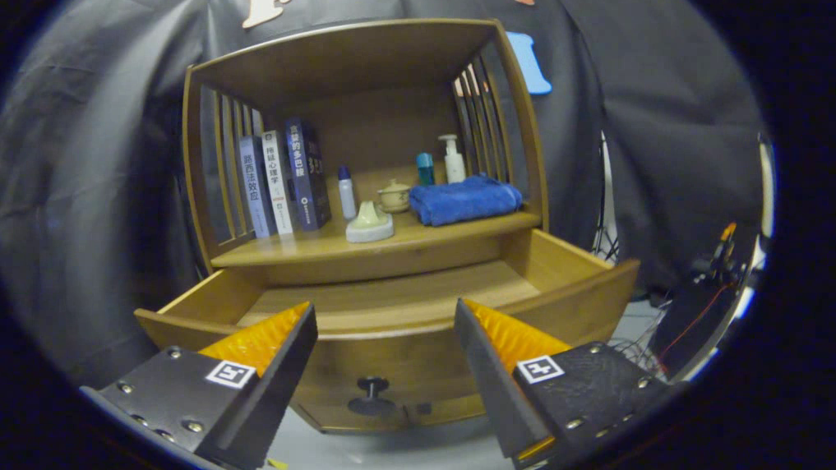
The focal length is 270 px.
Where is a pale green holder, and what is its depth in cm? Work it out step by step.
Pixel: (370, 224)
Edge pixels: (348, 221), (393, 221)
Apparent size = 393 − 348 = 45 px
Real size ≈ 6.8 cm
Distance = focal length × real size ÷ apparent size = 270 × 6.8 ÷ 45 = 40.8 cm
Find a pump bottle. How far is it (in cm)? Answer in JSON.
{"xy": [452, 158], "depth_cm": 61.4}
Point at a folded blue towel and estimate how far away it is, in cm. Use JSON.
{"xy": [465, 199], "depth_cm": 41.9}
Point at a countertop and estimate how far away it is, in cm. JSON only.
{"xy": [316, 247], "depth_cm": 39.4}
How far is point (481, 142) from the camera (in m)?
0.559
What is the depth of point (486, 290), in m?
0.391
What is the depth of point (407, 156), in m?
0.699
